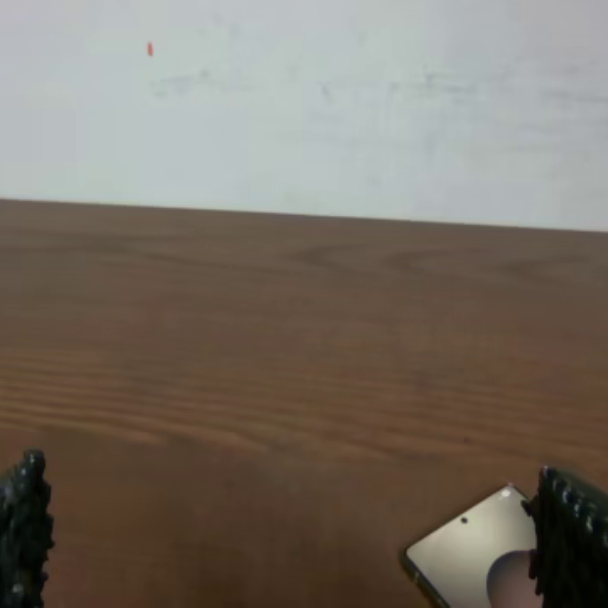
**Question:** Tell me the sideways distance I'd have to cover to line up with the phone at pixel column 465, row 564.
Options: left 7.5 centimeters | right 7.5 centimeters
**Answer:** right 7.5 centimeters

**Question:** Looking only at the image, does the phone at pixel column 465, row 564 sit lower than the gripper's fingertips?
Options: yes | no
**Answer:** yes

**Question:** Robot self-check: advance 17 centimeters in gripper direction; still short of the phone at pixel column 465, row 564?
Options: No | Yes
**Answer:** No

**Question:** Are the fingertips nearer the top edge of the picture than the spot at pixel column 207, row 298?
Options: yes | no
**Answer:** no

